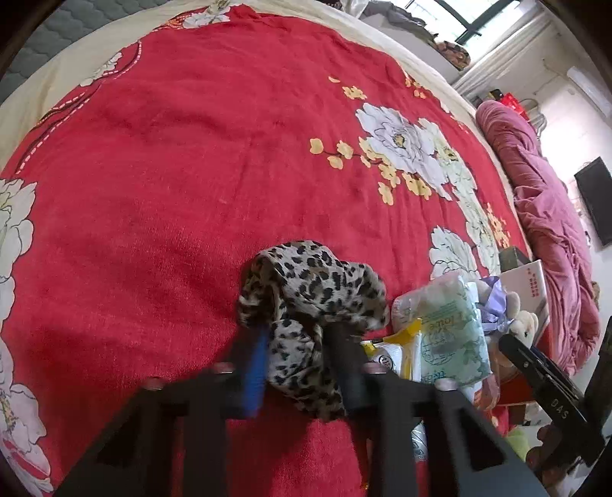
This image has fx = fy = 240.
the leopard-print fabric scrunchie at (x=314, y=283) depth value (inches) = 4.1
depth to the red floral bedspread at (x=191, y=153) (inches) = 5.1
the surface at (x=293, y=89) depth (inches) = 7.9
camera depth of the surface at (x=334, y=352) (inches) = 3.5
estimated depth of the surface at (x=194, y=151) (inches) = 5.1
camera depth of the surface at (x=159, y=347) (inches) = 3.5
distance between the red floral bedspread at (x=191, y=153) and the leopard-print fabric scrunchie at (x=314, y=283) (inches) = 4.4
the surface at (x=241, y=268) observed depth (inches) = 4.6
